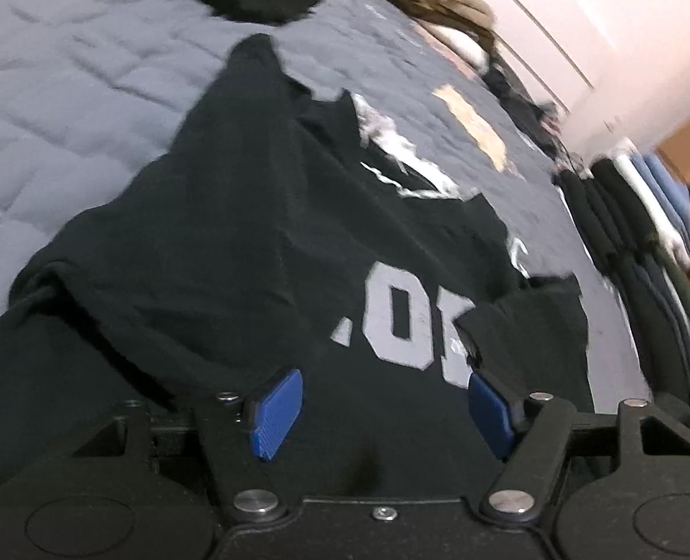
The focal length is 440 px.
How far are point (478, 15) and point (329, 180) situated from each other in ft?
4.27

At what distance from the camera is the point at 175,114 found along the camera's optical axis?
25.2 cm

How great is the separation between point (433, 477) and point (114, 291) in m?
0.17

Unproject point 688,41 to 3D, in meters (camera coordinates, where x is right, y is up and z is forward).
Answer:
(1.613, 1.152, 1.362)

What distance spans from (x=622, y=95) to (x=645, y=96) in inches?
5.70

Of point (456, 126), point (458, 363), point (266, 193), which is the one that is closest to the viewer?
point (266, 193)

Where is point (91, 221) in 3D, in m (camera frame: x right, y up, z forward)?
(-0.104, 0.023, 0.157)

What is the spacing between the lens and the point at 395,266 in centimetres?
30.7

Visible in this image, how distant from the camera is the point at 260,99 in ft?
0.75

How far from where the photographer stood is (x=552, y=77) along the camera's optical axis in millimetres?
1564

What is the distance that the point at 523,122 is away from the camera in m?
1.18

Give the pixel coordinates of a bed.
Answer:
(23, 78)

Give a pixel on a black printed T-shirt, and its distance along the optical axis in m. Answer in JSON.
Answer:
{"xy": [268, 259], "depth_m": 0.214}

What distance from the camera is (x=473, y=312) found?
323mm

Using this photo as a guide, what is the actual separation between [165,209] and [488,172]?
0.58m

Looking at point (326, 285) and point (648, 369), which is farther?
point (648, 369)

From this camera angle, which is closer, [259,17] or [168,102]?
[168,102]

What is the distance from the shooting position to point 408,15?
1124mm

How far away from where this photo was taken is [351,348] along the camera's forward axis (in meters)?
0.24
